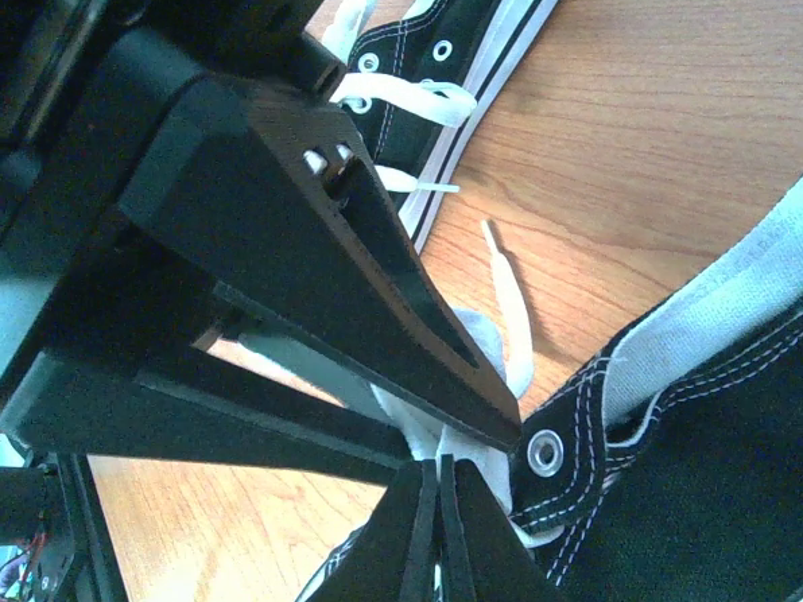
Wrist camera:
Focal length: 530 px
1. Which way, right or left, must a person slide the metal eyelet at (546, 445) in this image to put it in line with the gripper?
left
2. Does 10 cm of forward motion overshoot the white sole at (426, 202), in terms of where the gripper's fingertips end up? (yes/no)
no
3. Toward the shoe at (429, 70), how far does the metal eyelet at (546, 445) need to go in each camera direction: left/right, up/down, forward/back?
left: 2.7 cm, then up: 13.1 cm, then forward: 10.8 cm
